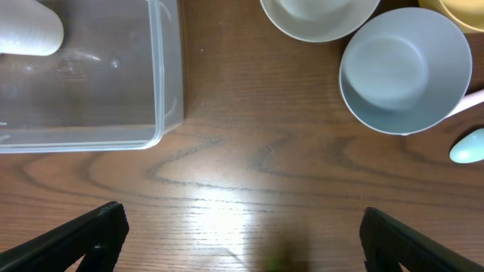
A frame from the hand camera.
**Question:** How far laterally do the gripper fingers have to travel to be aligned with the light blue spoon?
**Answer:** right by 25.4 cm

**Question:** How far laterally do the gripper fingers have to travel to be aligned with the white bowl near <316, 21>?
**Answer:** right by 8.5 cm

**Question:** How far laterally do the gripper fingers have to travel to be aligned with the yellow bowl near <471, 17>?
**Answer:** right by 24.4 cm

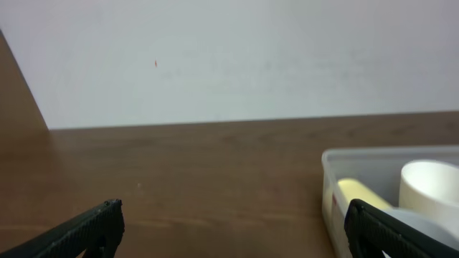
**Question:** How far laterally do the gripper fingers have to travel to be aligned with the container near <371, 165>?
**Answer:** right by 18.4 cm

